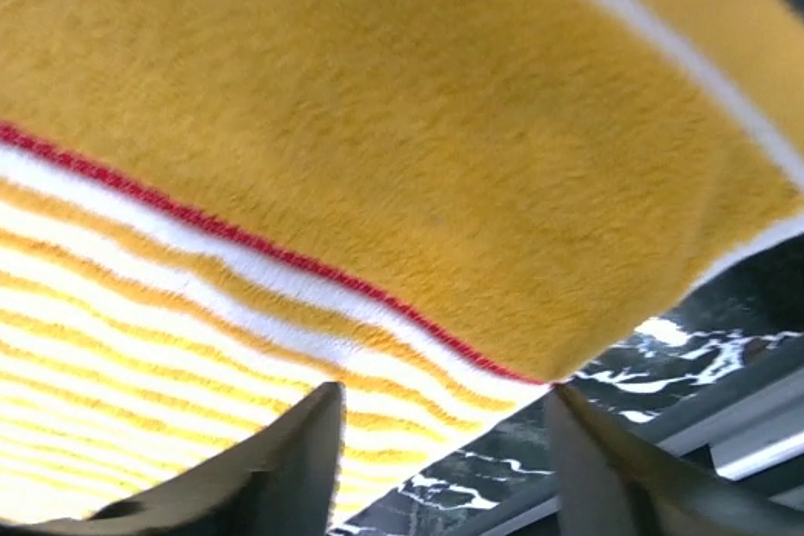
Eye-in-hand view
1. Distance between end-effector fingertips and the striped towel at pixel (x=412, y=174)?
approximately 2.5 in
